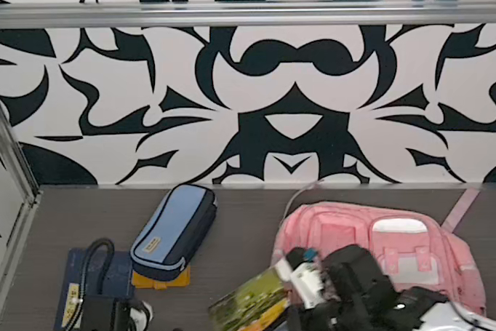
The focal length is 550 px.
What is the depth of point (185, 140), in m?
1.195
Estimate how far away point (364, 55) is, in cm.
105.2
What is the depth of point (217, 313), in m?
0.888
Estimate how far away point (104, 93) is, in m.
1.101
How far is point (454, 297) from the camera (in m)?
0.972
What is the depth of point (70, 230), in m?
1.207
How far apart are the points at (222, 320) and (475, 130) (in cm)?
70.1
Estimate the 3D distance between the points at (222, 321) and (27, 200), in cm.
67.5
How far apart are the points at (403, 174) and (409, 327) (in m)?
0.720
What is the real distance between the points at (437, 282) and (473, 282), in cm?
9.4
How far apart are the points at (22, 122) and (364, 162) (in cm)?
74.3
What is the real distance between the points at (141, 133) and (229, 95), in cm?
21.0
